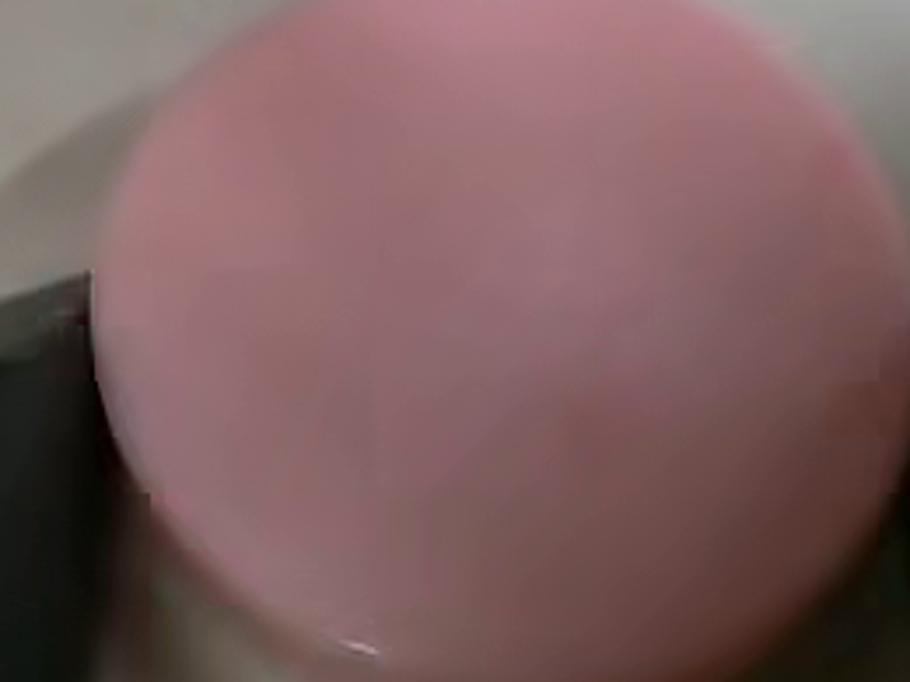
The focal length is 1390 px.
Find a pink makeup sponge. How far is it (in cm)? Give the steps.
Position in the image: (509, 327)
Opposite edges: (228, 51), (794, 617)
Size in the image = √((794 - 228)² + (617 - 51)²) = 800 px
Physical size ≈ 5.3 cm
Depth = focal length · physical size / size in the image = 1390 · 5.3 / 800 = 9.2 cm
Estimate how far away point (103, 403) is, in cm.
9.3
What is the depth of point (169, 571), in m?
0.090
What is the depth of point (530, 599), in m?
0.079
